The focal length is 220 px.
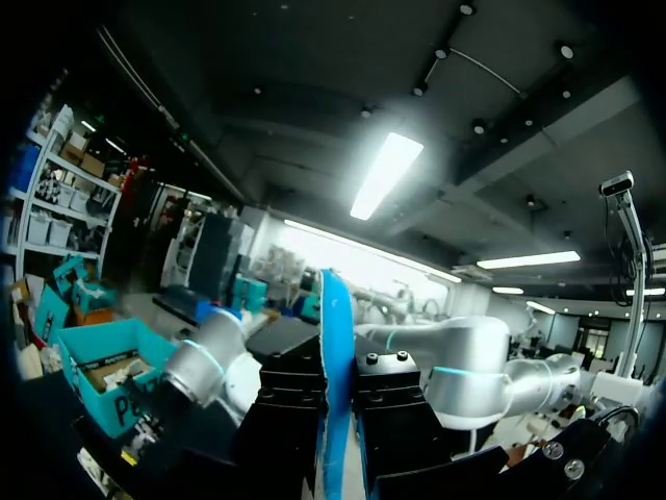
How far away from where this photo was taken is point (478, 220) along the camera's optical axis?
10.357 feet

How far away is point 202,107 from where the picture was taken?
2164 millimetres

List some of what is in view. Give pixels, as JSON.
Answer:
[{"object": "insole", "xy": [335, 345]}]

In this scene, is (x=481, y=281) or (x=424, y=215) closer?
(x=424, y=215)

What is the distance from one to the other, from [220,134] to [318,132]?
175.5 centimetres

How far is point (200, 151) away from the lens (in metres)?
2.964

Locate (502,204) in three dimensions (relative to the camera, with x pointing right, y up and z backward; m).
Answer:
(2.328, 0.739, -2.461)

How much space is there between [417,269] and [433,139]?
3.523m

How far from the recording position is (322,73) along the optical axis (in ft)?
5.473

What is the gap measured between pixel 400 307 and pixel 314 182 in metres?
3.392

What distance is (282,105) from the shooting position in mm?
2274

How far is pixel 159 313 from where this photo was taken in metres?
1.213

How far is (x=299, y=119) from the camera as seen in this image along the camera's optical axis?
248.4 cm

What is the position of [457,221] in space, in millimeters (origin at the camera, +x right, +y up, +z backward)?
(2114, 627, -3518)

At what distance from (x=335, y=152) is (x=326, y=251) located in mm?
2502

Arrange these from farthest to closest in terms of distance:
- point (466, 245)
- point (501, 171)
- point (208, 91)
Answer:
point (466, 245)
point (208, 91)
point (501, 171)

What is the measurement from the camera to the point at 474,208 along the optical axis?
2.946 meters

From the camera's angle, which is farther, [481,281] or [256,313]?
[481,281]
